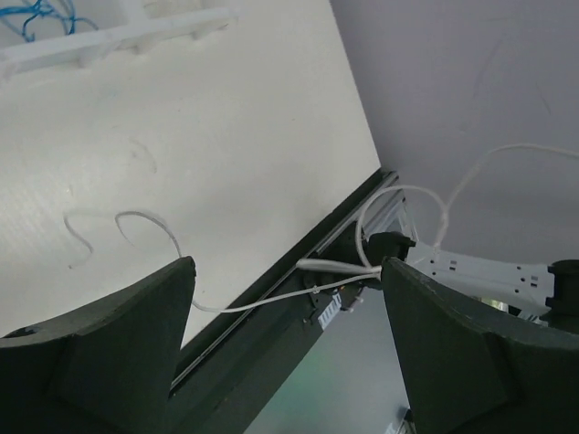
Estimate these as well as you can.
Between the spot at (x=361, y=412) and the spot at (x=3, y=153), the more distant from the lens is the spot at (x=361, y=412).
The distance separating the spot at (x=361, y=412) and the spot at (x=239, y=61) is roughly 26.8 inches.
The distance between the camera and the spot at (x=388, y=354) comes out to 31.1 inches.
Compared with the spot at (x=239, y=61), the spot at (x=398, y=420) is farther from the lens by 11.1 inches.
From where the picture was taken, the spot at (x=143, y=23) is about 13.6 inches away.
